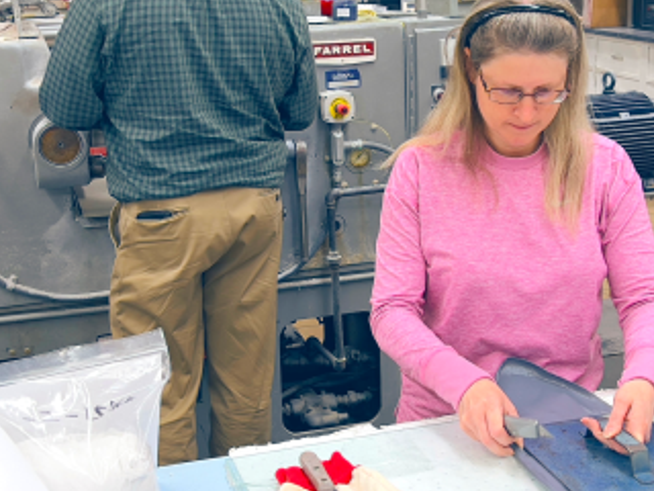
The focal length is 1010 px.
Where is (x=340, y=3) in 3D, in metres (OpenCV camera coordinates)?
(0.04, -0.67, 2.76)

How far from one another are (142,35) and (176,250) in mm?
464

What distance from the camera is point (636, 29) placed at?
5.70 m

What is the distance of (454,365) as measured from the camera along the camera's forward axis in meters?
1.38

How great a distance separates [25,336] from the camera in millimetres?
2538

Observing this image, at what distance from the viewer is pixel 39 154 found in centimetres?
226

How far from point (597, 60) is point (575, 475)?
201 inches

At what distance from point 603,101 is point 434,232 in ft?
2.67

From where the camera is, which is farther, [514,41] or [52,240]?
[52,240]

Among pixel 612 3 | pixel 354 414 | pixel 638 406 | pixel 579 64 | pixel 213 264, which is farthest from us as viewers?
pixel 612 3

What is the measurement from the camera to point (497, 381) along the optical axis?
1411 millimetres

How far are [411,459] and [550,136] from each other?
58cm

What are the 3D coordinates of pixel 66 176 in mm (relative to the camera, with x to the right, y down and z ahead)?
(-582, -154, 2290)

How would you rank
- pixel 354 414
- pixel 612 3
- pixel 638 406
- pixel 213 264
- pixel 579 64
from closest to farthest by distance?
pixel 638 406 → pixel 579 64 → pixel 213 264 → pixel 354 414 → pixel 612 3

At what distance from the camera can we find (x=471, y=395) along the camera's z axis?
130 cm

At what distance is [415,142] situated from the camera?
161 centimetres

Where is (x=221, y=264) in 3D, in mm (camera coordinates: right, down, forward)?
(-240, 44, 2332)

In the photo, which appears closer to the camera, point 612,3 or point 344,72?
point 344,72

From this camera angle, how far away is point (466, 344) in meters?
1.55

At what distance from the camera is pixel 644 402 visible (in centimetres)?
127

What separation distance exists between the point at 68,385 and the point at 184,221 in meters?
1.16

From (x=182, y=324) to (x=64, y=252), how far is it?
38 cm

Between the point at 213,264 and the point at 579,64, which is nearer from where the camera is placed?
the point at 579,64
